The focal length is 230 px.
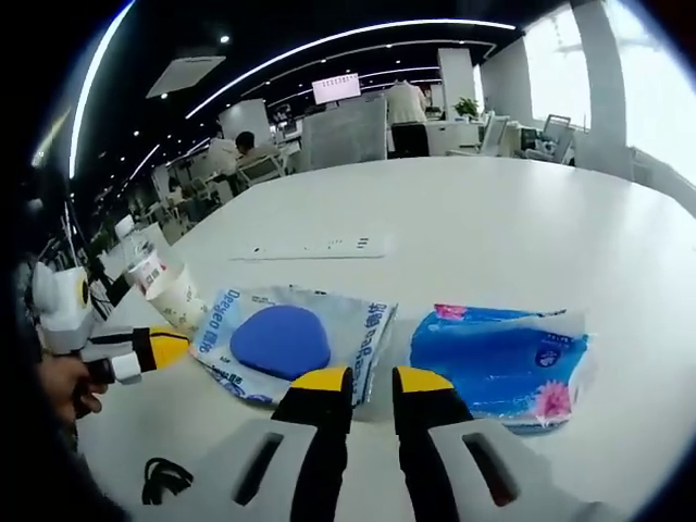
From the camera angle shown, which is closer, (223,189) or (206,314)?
(206,314)

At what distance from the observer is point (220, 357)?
18.9cm

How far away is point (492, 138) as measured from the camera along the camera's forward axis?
143.2 centimetres

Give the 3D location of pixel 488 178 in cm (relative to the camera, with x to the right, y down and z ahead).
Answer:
(31.1, -22.0, 49.7)

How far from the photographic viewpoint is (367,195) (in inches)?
19.75

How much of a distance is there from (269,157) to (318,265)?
2.489m

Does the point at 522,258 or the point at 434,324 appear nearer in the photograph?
the point at 434,324

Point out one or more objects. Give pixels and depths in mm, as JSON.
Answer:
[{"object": "blue tissue pack", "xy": [495, 357], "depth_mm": 131}, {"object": "blue oval lid", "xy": [285, 337], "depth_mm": 195}, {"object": "white table", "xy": [522, 228], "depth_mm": 296}]

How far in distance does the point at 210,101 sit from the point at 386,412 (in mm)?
6313

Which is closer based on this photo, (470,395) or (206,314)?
(470,395)

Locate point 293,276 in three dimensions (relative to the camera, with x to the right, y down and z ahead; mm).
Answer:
(-99, 15, 301)

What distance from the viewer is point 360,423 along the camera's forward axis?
139 mm

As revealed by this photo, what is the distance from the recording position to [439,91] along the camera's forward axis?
3.908 m

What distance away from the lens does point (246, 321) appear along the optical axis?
21.8 centimetres

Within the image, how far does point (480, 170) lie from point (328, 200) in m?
0.436

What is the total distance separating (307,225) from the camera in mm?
426

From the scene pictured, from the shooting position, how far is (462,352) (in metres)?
0.135

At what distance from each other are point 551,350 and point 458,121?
3.088m
